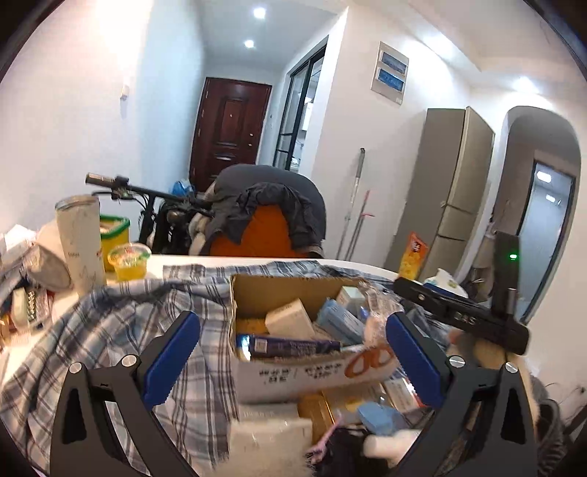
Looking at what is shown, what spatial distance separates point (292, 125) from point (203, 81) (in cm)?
213.1

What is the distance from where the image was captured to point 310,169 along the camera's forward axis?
60.77 inches

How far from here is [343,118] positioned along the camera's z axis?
138.7 cm

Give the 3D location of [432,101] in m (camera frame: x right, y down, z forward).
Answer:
(1.270, -1.343, 1.439)

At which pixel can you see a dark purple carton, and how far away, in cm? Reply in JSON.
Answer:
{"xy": [290, 345], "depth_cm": 22.0}

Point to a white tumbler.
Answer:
[80, 242]

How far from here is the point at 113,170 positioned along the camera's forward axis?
89.6 centimetres

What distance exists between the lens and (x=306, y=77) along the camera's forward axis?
1982mm

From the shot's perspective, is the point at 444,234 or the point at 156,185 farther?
the point at 156,185

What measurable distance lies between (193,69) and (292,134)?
5.367ft

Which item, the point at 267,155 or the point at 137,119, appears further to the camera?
the point at 267,155

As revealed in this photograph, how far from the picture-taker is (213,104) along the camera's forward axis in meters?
3.17

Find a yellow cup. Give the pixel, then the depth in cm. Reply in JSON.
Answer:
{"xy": [128, 260], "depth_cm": 31.5}

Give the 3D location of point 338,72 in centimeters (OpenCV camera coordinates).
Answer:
(31.8, -124.1, 121.2)

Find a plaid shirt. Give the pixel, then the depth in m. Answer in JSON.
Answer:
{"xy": [110, 330], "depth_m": 0.209}

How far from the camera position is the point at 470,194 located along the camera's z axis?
138.9 centimetres

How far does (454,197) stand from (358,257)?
3.225ft

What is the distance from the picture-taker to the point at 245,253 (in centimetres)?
76.2

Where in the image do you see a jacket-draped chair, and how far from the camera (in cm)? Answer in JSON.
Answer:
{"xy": [267, 205], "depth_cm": 74.9}

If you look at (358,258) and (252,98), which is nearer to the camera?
(358,258)

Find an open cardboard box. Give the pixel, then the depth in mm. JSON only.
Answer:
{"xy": [294, 370], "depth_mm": 195}

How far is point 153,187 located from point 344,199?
167.9cm

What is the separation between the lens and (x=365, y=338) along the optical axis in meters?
0.24
